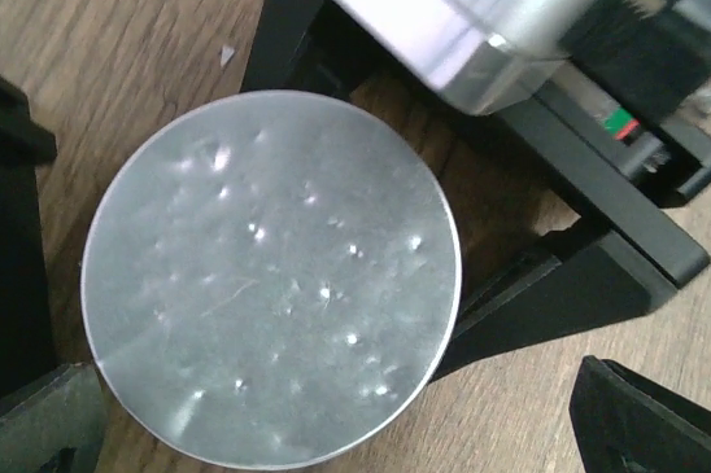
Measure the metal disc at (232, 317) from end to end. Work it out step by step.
Actual span: about 8.2 cm
Opposite edges: (133, 416), (406, 144)
Apparent span = sqrt((406 - 133)^2 + (416 - 144)^2) = 385 px
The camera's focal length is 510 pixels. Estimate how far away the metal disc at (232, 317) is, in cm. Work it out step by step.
Distance = focal length * actual span / apparent span = 510 * 8.2 / 385 = 10.9 cm
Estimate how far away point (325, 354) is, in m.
0.104
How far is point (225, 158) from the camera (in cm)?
11.6
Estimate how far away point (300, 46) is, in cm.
13.4
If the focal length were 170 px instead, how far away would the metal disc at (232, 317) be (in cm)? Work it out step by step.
Distance = focal length * actual span / apparent span = 170 * 8.2 / 385 = 3.6 cm
